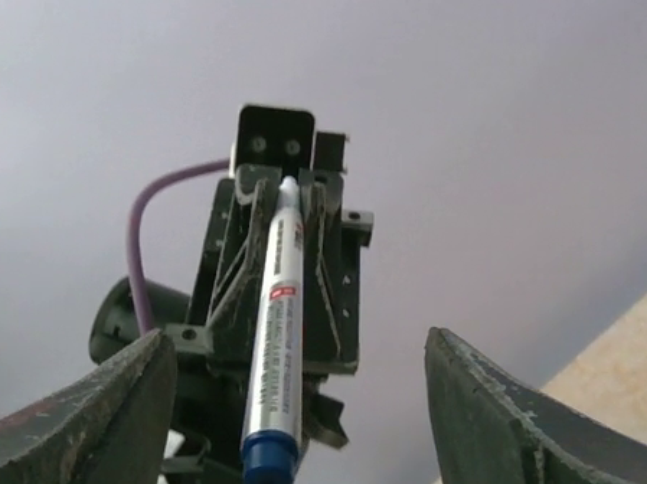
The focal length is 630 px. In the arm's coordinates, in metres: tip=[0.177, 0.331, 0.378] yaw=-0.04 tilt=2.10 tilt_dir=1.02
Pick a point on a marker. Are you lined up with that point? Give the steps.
Marker: at (274, 393)
Where the gripper would land if lowered straight down: (302, 340)
Gap right in the picture ≈ -0.005 m
Gap up in the picture ≈ -0.029 m
Picture right, in the arm's axes = (cos(yaw), sin(yaw)) = (cos(-0.04), sin(-0.04)) = (0.999, -0.040)
Picture up, in the arm's axes = (-sin(yaw), cos(yaw)) = (0.040, 0.999)
Move = gap right × picture right + gap up × picture up = -0.005 × (0.999, -0.040) + (-0.029) × (0.040, 0.999) = (-0.006, -0.029) m
Goal = tip + move = (0.177, 0.331) + (-0.006, -0.029) = (0.171, 0.302) m
Length of the move = √((-0.006)² + (-0.029)²) = 0.030 m
Lined up (within 0.02 m)? 0.030 ≥ 0.02, so no
